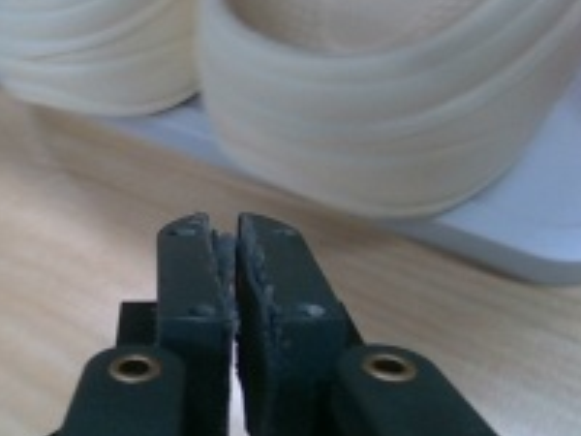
What's the depth to the spot at (382, 207), in cm? Answer in JSON.
Answer:
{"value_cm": 15.6}
Compare the depth of the spot at (445, 225) and the clog heels at (402, 106). Which is farther? Answer in JSON.
Answer:
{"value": "spot at (445, 225)"}
Is the spot at (358, 286) at less than 10 cm from the camera? Answer in JSON.
Answer:
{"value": false}
Could you estimate how far the spot at (85, 126) is from the camera, in cm? Answer in JSON.
Answer:
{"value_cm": 21.2}
What's the difference between how far the spot at (187, 103) is and how far the spot at (457, 228) is from the camera, in cm? Answer in JSON.
Answer:
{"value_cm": 3.0}
Range to the spot at (553, 367), in cm? Answer in JSON.
Answer:
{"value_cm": 15.8}
Using depth, how far is the spot at (85, 126) from the clog heels at (402, 106), in cm? Answer in JSON.
Answer:
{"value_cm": 12.2}
